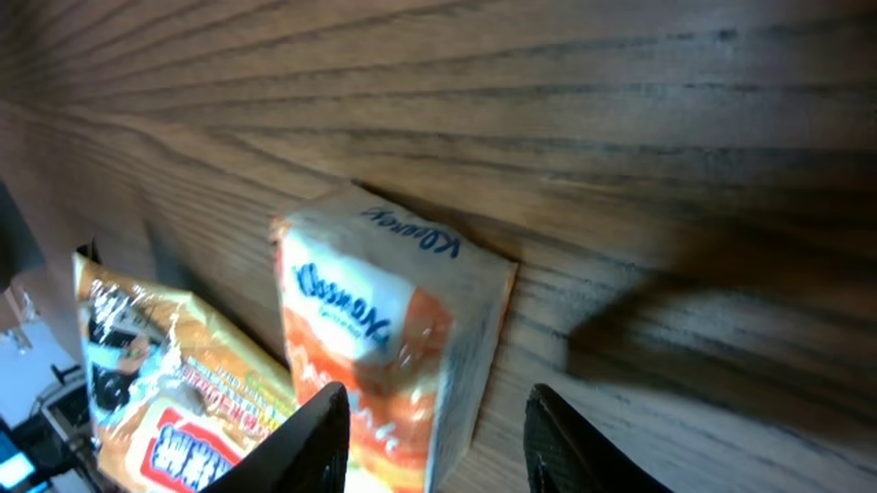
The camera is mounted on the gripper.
Operator: Operator question: how far should I jog the arm left/right and up/down to center on the package seen at (393,289)? Tell me briefly.
Robot: About 8 mm to the left and 26 mm up.
Operator: How far forward of the tool tip is the package seen at (393,289), along the tool axis? Tell me briefly.
Robot: Something like 5 mm.
